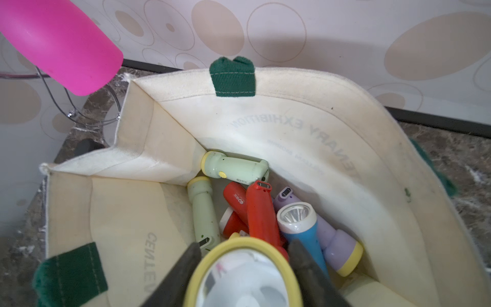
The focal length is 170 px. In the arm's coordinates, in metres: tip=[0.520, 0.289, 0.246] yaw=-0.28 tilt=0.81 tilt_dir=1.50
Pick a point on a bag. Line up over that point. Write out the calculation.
Bag: pixel (299, 118)
Spot straight below the gripper: (265, 232)
Error right in the image ≈ 0.042 m
Error up in the image ≈ 0.100 m
Image right, in the arm's axes = (cos(yaw), sin(yaw)) = (cos(-0.28), sin(-0.28)) = (0.961, -0.276)
Image up, in the arm's axes = (-sin(yaw), cos(yaw)) = (0.276, 0.961)
Move = error right · image right + error up · image up = 0.042 · (0.961, -0.276) + 0.100 · (0.276, 0.961) = (0.068, 0.085) m
Goal = tip + move = (0.520, 0.289) + (0.068, 0.085) = (0.588, 0.374) m
Length of the move = √(0.068² + 0.085²) = 0.109 m
Lined up to begin with (within 0.02 m)? 0.109 ≥ 0.02, so no
